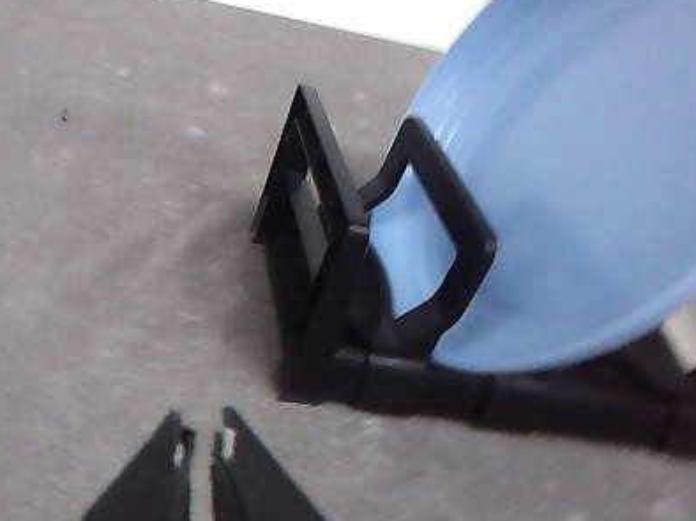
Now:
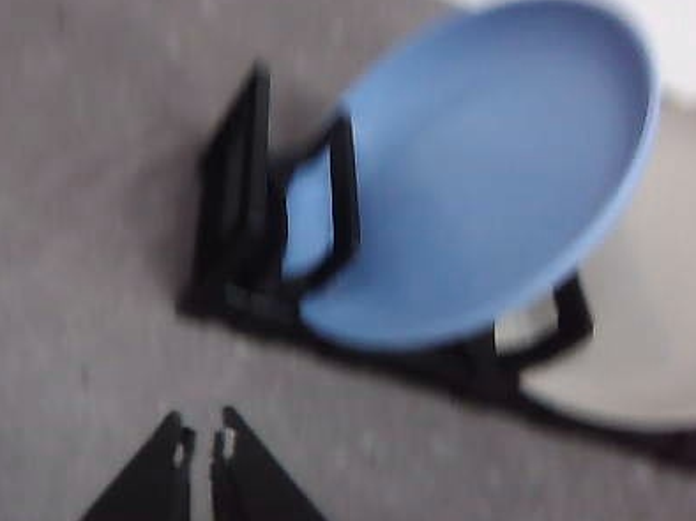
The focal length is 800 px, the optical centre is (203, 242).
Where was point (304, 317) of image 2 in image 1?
[441, 362]
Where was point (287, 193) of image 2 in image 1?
[371, 238]
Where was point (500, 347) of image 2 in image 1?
[691, 365]
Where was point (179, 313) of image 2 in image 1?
[281, 395]
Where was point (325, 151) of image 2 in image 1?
[406, 175]
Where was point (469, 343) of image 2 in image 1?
[651, 368]
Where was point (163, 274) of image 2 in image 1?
[247, 353]
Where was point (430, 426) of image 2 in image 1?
[642, 484]
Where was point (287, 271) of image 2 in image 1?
[400, 318]
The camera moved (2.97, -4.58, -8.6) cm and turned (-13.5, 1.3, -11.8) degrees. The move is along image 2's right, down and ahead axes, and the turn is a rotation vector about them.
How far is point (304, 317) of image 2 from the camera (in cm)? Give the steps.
In image 1: (441, 362)
Lens distortion: small
With the camera's turn undone = (441, 362) rotated by (13.5, -1.3, 11.8) degrees = (409, 217)
Disparity in x = 409 - 304 = 105 px
Pixels from centre = 409 - 203 = 206 px
Depth = (focal length · move right - pixels from centre · move ahead) / disparity = (800 · 2.97 - 206 · (-8.6)) / 105 = (2376 - (-1771.6)) / 105 = 4147.6 / 105 = 39.5 cm
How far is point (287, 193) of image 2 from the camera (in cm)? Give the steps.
In image 1: (371, 238)
Lens distortion: small
With the camera's turn undone = (371, 238) rotated by (13.5, -1.3, 11.8) degrees = (373, 81)
Disparity in y = 81 - 193 = -112 px
Pixels from centre = 81 - 242 = -161 px
Depth = (focal length · move down - pixels from centre · move ahead) / disparity = (800 · (-4.58) - (-161) · (-8.6)) / (-112) = (-3664 - 1384.6) / (-112) = -5048.6 / (-112) = 45.1 cm
